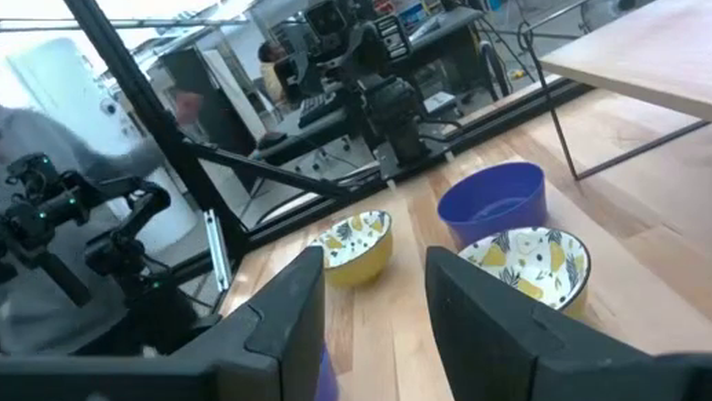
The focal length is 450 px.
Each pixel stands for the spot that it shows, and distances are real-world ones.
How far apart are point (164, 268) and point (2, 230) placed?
0.313m

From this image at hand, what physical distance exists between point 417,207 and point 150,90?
0.467 m

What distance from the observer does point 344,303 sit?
1.714ft

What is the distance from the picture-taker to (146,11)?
12.188 ft

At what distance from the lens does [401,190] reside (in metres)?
0.740

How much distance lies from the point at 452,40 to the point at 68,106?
10.900 feet

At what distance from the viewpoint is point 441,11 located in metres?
1.435

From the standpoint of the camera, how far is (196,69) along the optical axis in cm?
370.2

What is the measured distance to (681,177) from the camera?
0.432 meters

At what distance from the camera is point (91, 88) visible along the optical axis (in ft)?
11.192

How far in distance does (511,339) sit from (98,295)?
972 millimetres

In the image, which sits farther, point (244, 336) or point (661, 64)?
point (661, 64)

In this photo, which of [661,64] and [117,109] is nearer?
[661,64]

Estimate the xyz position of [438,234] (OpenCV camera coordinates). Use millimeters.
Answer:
(100, 42, 558)

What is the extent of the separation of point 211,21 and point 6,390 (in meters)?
4.404

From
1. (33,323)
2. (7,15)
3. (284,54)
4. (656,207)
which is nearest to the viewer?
(656,207)

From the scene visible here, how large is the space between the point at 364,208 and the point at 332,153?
0.568 metres

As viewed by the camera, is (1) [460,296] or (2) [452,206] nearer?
(1) [460,296]

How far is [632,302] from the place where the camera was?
0.332 meters

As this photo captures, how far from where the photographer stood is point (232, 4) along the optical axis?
393.4 cm

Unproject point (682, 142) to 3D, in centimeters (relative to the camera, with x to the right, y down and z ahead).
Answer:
(33.9, -6.1, 48.0)

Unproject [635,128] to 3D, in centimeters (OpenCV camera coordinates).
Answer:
(33.5, -8.6, 55.2)

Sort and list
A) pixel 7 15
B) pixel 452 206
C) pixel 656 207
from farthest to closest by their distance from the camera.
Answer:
pixel 7 15 > pixel 452 206 > pixel 656 207
